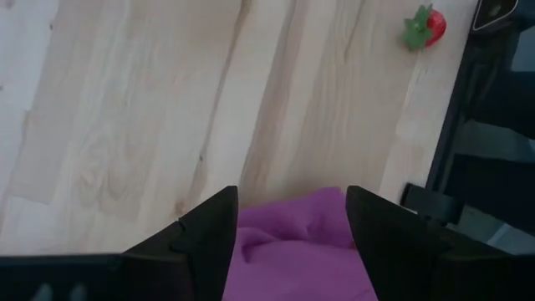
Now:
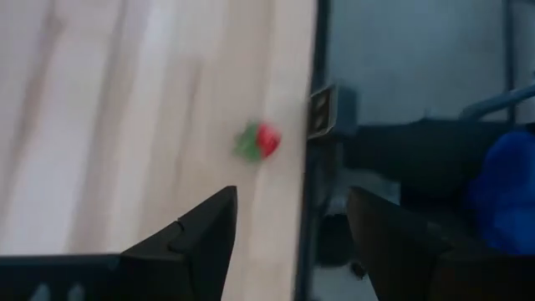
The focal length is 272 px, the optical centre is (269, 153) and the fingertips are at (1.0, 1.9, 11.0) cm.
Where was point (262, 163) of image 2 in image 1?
[424, 52]
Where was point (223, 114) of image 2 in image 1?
[395, 3]
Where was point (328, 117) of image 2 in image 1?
[510, 1]
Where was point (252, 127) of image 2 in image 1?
[425, 10]
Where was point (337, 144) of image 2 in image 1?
[512, 33]
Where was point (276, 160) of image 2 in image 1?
[440, 48]
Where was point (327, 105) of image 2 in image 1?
out of view
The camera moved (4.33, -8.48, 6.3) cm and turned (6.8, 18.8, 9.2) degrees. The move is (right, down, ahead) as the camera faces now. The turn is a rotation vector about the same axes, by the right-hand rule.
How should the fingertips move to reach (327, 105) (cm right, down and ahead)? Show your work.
Match in image 1: out of view, so can't triangulate
Estimated depth ≈ 23.7 cm
Right of the camera = (x − centre x) × depth / focal length = (327 − 269) × 23.7 / 272 = 5.1 cm
Down from the camera = (y − centre y) × depth / focal length = (105 − 153) × 23.7 / 272 = -4.2 cm
Offset = (right, down, depth) − fingertips = (5.1, -4.2, 23.7) − (1.0, 1.9, 11.0) = (4.1, -6.1, 12.7) cm
Would the fingertips close on that exact spot? no
